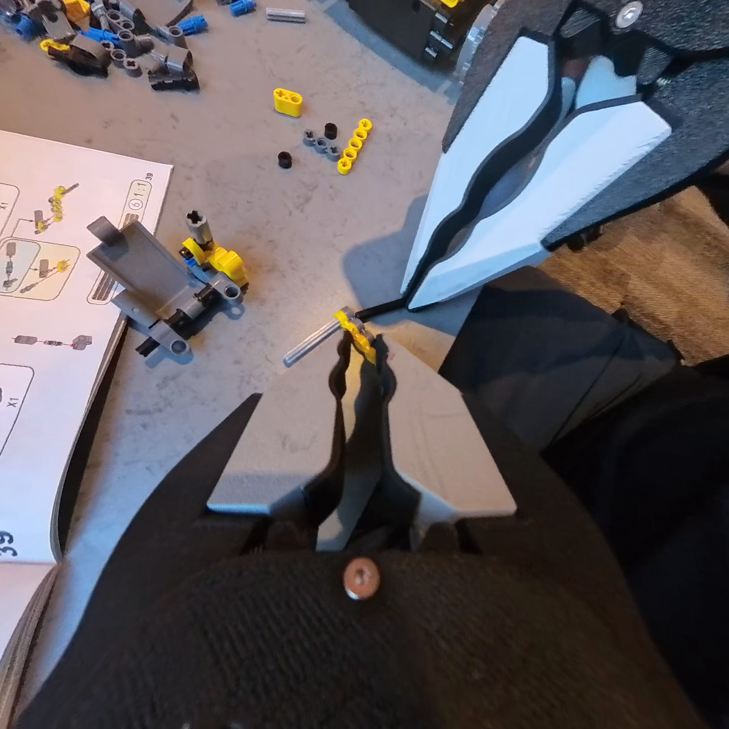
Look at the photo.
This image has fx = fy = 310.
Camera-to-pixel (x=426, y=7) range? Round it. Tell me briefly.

Estimated at 17 centimetres.

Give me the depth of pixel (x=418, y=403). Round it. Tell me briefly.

About 9 centimetres from the camera.

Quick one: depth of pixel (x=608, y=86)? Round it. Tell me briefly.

It's about 11 centimetres away.

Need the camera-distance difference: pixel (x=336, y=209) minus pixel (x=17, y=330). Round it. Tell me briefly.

by 5 centimetres

